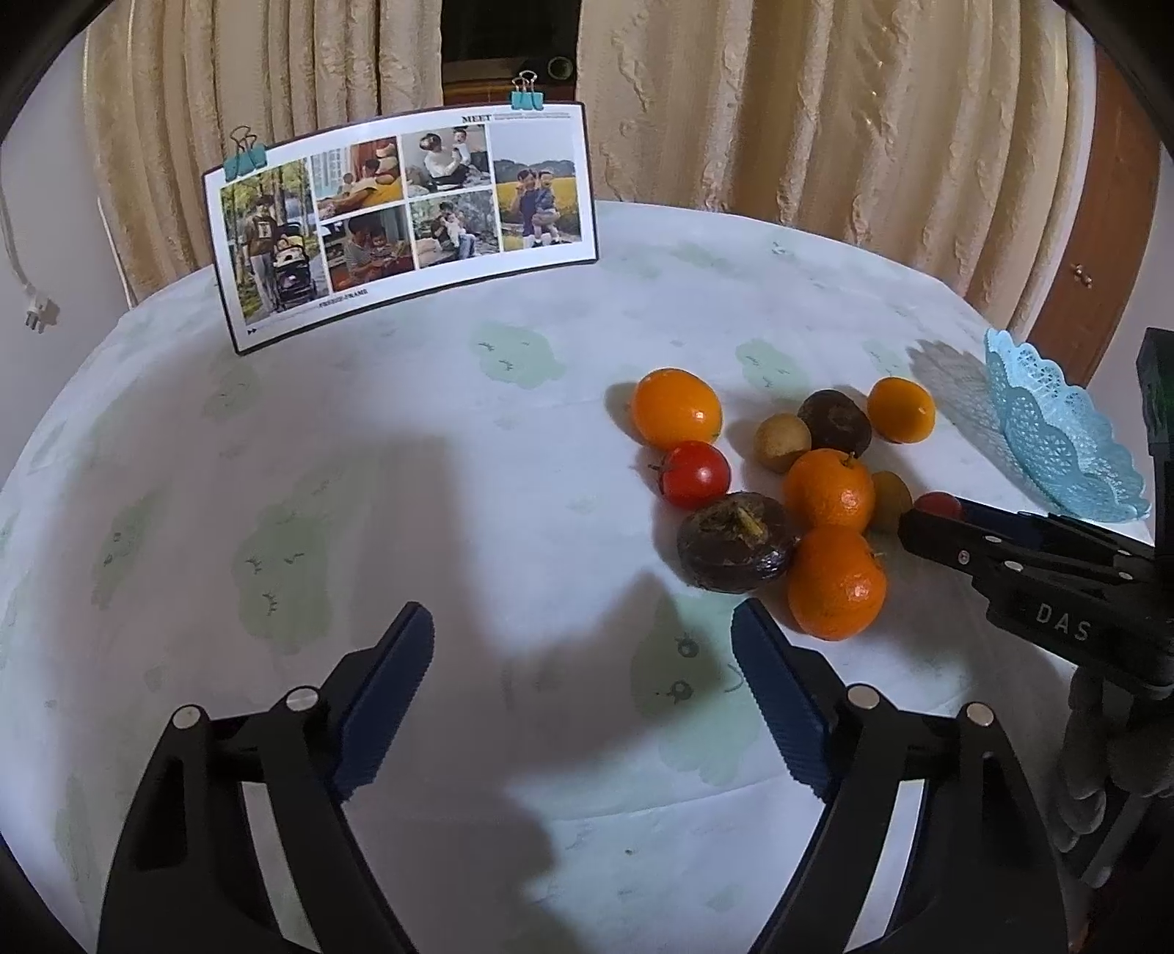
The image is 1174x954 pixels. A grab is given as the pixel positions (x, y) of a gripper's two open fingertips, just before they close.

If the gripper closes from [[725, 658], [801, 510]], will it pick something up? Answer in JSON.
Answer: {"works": false, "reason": "blocked"}

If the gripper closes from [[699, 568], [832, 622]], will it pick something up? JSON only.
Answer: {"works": false, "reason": "too_narrow"}

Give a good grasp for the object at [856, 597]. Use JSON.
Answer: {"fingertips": [[669, 514], [870, 638]]}

